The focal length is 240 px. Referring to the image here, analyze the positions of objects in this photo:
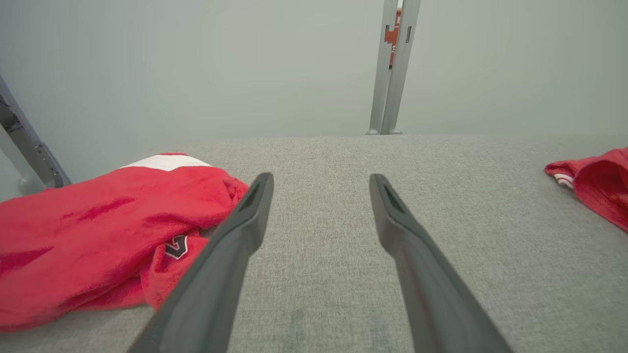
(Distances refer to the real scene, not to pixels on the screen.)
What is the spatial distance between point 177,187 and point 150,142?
0.602 metres

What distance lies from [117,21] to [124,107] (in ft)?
0.699

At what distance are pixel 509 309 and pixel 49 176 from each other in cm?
109.4

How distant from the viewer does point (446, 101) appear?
0.651 m

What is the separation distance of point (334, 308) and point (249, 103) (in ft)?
1.910

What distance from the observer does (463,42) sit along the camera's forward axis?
568 millimetres

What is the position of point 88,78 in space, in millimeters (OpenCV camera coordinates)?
(-579, -235, 579)

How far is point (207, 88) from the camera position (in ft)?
2.006

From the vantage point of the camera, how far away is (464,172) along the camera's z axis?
0.276m

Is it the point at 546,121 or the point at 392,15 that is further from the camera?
the point at 546,121

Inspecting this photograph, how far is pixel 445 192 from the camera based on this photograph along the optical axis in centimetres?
24.5

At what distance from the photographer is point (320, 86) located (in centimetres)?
61.8

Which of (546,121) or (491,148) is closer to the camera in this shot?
(491,148)

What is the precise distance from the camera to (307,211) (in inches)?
8.91

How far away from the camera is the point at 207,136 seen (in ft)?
2.243

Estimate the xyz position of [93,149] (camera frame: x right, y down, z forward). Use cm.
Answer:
(-66.5, -6.2, 69.1)

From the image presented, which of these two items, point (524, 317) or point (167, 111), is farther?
point (167, 111)
